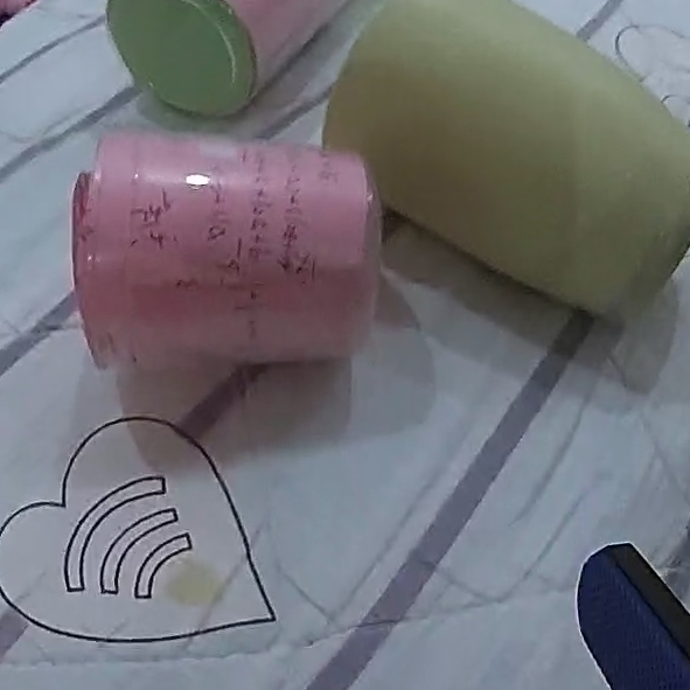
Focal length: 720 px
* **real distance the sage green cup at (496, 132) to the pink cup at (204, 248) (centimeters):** 8.3
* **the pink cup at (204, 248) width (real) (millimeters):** 71
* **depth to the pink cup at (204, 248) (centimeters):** 16.0
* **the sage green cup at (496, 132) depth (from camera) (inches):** 7.0
